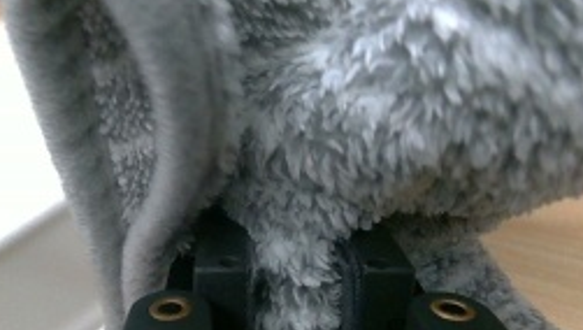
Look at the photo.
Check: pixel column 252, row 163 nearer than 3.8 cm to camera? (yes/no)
no

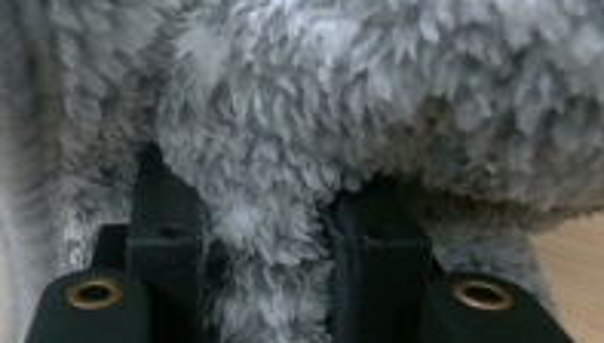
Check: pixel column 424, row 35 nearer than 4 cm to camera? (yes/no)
no

